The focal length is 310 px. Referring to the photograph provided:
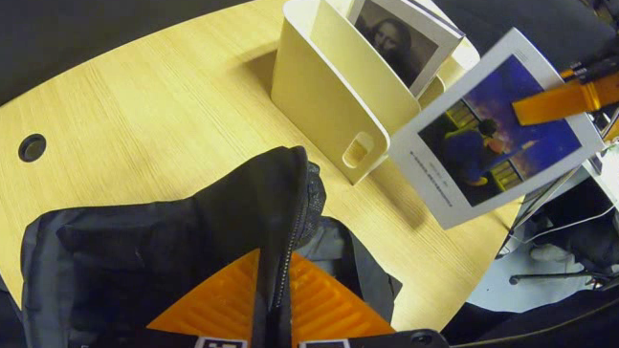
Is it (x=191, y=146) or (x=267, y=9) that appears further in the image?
(x=267, y=9)

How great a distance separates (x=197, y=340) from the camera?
0.068 metres

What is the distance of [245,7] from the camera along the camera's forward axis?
573 millimetres

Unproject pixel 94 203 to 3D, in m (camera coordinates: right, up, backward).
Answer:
(-0.277, -0.053, -0.327)

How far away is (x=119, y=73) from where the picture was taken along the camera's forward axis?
42.0cm

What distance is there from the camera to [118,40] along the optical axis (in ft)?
1.395

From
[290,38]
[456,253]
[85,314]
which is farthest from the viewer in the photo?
[456,253]

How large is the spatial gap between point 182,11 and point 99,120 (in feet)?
0.970

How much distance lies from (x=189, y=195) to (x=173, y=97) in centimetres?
18.8

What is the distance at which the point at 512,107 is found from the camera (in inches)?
10.08

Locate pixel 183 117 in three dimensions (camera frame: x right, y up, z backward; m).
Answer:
(-0.187, 0.094, -0.419)

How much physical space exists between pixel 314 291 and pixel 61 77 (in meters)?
0.566

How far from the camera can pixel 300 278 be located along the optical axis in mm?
119

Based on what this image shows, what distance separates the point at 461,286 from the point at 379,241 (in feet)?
0.573

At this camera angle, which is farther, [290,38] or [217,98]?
[217,98]

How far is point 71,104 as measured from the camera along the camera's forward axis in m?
0.371

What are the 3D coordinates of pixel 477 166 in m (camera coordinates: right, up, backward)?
(0.190, 0.003, -0.308)

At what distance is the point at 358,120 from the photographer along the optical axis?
34.8 cm

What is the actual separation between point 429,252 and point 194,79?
0.483 metres

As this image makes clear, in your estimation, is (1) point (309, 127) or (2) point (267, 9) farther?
(2) point (267, 9)

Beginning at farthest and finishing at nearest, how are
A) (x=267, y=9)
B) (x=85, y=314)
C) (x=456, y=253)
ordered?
(x=267, y=9) → (x=456, y=253) → (x=85, y=314)

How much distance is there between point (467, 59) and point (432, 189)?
304mm

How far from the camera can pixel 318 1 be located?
0.361 metres
